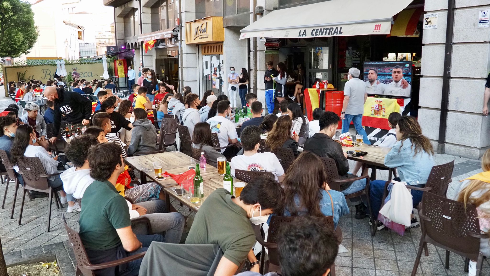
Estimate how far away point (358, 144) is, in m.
5.512
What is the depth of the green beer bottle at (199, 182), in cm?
372.9
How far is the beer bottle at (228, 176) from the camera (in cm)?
366.6
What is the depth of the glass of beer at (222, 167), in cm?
435.2
